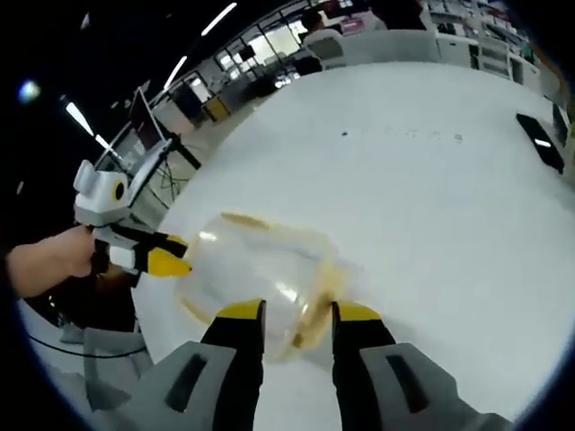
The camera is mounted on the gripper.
the spot at pixel [147, 113] range from camera: 415 mm
the spot at pixel [381, 147] range from camera: 264 mm
the spot at pixel [270, 119] range from camera: 542 mm
the spot at pixel [421, 299] range from camera: 136 mm
